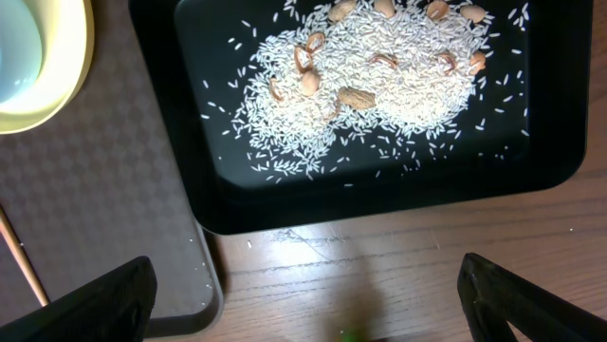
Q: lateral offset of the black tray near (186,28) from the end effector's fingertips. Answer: Looks like 3.5 inches left.
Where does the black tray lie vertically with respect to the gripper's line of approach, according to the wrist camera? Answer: That's 2.9 inches up, gripper frame.
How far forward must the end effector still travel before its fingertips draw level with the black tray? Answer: Still 7.2 inches.
